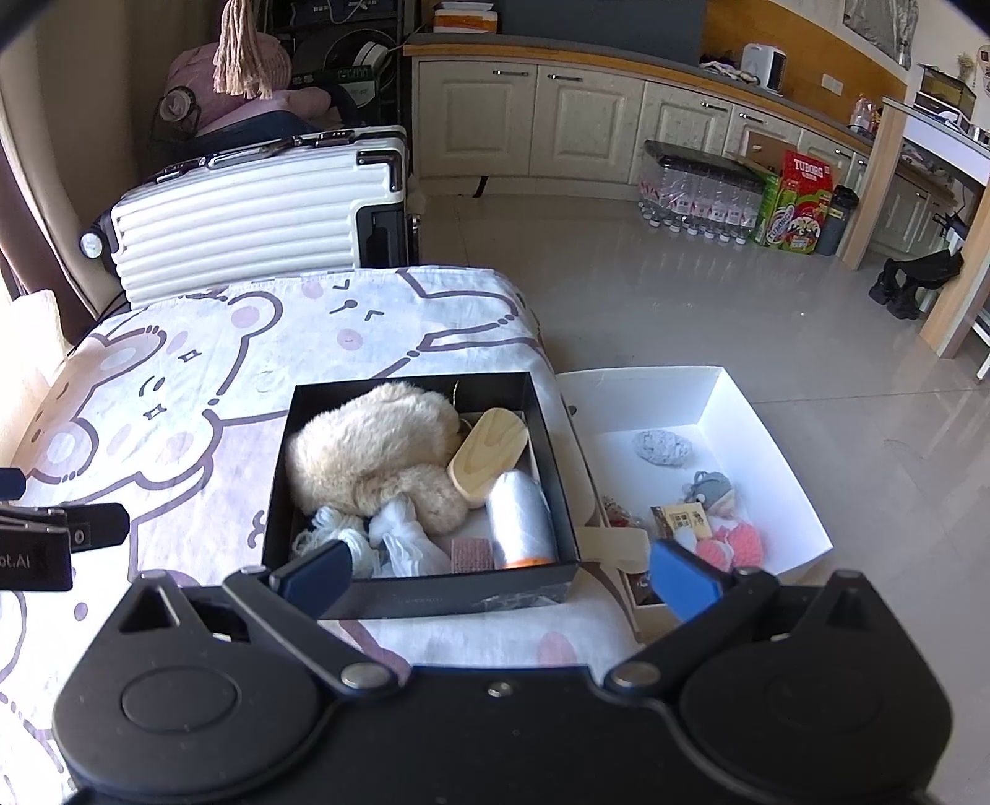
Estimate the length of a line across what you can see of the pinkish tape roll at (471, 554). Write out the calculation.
Physical size ≈ 3.0 cm
Edge pixels: (449, 555), (493, 552)
Size in the image = √((493 - 449)² + (555 - 552)²) = 44 px
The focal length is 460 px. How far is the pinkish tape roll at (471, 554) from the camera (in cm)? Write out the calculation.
Distance = focal length × physical size / size in the image = 460 × 3.0 / 44 = 31.4 cm
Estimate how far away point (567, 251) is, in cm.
111.4
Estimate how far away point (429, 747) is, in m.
0.043
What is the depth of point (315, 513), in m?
0.308
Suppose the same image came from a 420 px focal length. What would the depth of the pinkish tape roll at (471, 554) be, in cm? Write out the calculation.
Distance = focal length × physical size / size in the image = 420 × 3.0 / 44 = 28.6 cm
